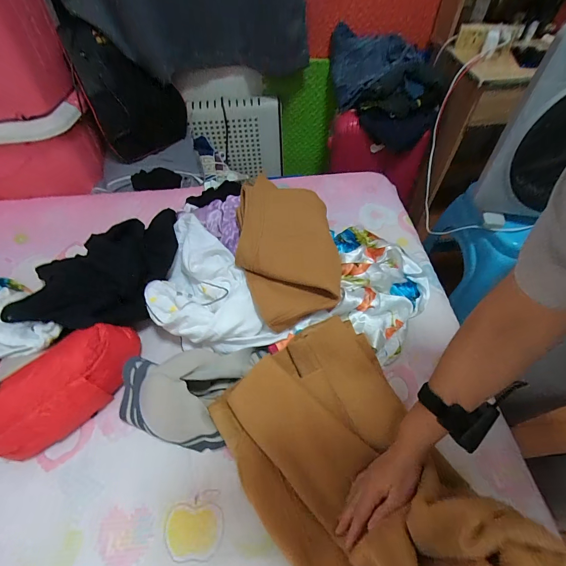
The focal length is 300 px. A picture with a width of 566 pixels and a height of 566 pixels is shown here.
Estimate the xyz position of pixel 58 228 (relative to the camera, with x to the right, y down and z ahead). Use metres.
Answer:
(-0.658, -0.160, 0.889)

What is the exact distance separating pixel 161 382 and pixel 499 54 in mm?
1390

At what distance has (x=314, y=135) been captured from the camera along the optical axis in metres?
1.387

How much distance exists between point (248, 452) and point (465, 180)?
1.322 meters

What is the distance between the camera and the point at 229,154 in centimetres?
132.4

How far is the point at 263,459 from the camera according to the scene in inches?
19.40

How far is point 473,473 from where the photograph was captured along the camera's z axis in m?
0.497

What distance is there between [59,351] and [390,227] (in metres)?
0.802

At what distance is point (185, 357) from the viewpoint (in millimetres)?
531

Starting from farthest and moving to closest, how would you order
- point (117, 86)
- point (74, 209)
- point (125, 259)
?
point (117, 86) > point (74, 209) > point (125, 259)

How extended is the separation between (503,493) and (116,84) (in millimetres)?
1457

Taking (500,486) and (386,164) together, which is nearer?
(500,486)

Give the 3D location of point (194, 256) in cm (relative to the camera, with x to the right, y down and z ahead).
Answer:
(-18.8, -5.7, 64.6)

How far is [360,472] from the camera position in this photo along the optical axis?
0.466 meters

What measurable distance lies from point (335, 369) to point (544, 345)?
31.6 centimetres

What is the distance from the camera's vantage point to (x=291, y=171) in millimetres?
1523

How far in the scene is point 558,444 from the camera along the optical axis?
78.8cm

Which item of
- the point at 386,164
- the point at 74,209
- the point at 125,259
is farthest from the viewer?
the point at 386,164

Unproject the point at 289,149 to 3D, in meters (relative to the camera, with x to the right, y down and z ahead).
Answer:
(0.032, -0.627, 1.422)

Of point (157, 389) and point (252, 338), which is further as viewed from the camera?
point (252, 338)

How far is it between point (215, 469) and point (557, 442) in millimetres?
878

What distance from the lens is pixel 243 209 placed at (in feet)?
2.142

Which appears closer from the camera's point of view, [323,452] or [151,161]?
[323,452]
